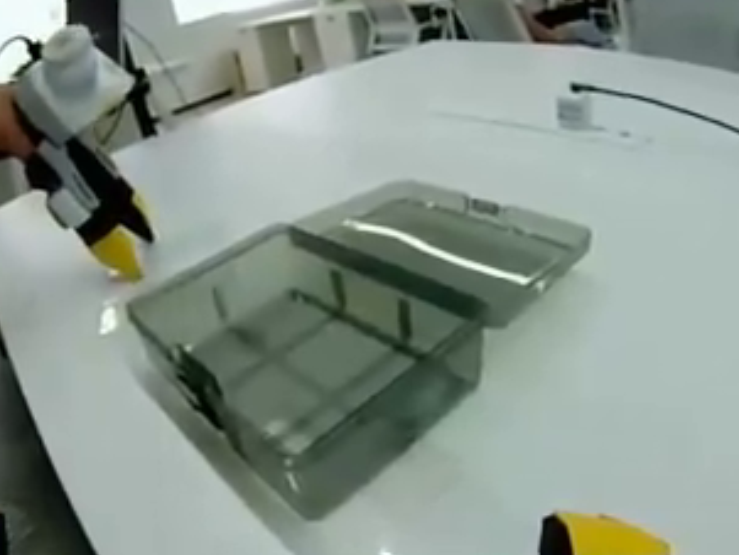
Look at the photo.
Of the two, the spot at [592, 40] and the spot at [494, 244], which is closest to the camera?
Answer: spot at [494, 244]
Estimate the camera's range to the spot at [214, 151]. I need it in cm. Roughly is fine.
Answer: 69
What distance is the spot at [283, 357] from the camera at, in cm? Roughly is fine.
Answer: 29
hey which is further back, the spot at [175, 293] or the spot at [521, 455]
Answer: spot at [175, 293]
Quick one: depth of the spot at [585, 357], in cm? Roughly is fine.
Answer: 26
